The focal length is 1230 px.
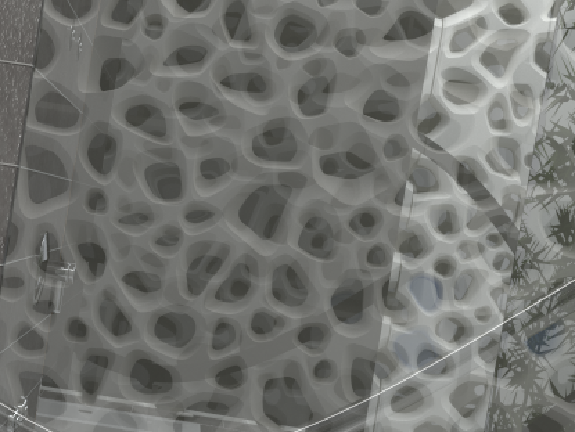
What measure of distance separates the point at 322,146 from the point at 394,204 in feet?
0.40

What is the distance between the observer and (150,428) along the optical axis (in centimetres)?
161

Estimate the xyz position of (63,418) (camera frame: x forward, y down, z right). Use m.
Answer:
(1.60, 0.27, -0.30)

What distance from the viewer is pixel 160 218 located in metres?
1.61

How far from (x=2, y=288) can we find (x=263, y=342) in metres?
0.35

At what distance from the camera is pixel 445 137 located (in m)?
1.64

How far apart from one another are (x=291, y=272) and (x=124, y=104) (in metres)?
0.31

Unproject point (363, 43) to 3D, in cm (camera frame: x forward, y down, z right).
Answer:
(163, -22, 10)

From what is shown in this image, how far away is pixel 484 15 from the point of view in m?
1.65

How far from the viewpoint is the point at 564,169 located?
166cm

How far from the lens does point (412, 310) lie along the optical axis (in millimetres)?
1641

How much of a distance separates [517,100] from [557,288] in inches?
9.9

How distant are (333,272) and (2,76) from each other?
0.51 meters

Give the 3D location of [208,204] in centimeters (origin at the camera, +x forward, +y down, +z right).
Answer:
(162, -2, -10)

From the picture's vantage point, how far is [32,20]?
5.24ft

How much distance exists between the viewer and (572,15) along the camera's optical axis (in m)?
1.66

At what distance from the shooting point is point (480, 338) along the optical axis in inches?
64.9

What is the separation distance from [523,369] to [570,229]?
0.19 m
